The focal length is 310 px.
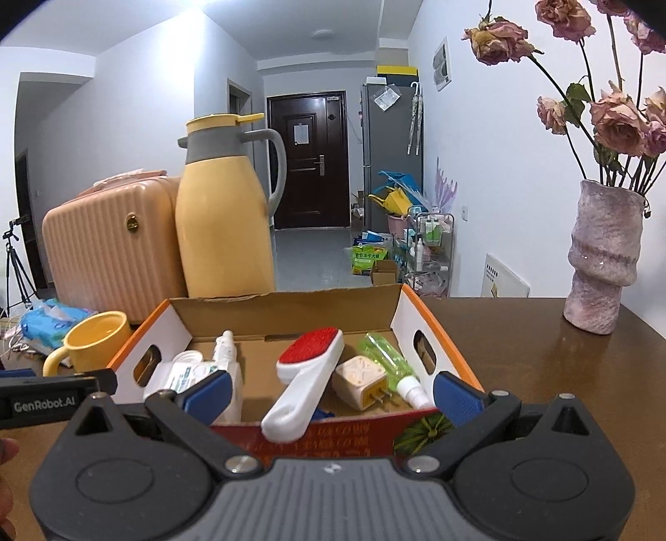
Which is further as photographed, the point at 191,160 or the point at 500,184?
the point at 500,184

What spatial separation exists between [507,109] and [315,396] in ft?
4.443

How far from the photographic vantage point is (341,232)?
4.445 m

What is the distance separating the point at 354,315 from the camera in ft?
1.380

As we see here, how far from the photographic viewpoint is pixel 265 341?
0.422m

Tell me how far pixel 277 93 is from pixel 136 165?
8.396 feet

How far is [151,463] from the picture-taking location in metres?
0.049

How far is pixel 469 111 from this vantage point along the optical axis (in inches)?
53.30

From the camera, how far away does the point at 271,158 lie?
434.0 centimetres

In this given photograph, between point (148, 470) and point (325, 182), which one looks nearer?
point (148, 470)

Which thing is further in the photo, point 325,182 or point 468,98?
point 325,182

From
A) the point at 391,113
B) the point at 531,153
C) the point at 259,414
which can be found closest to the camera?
the point at 259,414

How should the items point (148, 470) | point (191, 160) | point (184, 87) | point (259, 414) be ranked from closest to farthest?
point (148, 470) < point (259, 414) < point (191, 160) < point (184, 87)

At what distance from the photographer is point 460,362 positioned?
0.797 feet

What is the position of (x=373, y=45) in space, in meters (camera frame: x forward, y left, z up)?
(3.033, -0.522, 3.373)

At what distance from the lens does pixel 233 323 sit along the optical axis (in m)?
0.413

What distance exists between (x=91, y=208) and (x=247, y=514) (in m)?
0.518

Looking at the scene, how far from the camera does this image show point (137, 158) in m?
2.279

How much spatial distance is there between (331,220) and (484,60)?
441.4 cm

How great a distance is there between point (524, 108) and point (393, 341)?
1.079m

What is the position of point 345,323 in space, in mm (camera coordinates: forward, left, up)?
(424, -16, -32)

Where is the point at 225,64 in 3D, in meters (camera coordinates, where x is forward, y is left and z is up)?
(2.523, 1.194, 2.605)

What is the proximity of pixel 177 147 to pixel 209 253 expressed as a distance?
8.434 feet
